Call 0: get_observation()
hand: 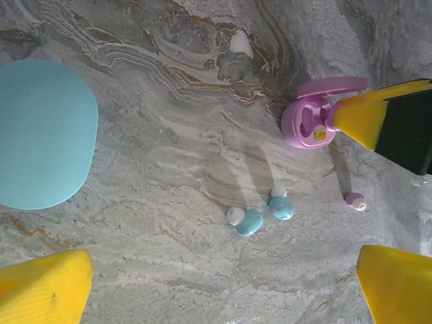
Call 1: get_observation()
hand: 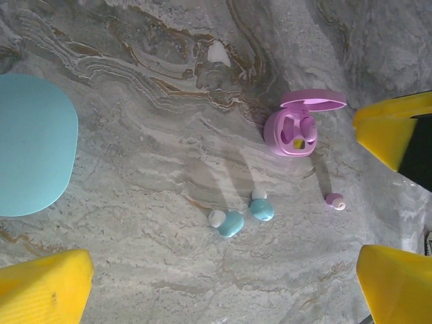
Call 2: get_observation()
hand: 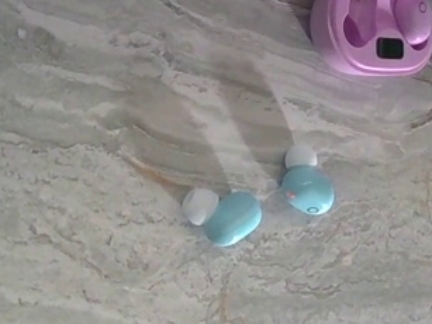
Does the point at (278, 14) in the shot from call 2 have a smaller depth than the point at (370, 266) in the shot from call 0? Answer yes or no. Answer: No.
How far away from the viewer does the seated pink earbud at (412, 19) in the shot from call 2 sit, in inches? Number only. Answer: 8.4
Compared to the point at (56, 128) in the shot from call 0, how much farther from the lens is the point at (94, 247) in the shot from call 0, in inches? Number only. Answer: 1.3
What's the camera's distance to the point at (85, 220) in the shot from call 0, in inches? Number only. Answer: 5.3
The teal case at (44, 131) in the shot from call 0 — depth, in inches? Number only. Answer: 4.0
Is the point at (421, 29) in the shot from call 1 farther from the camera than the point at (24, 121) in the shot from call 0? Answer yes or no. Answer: Yes.
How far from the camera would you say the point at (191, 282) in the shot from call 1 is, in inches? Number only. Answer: 7.3
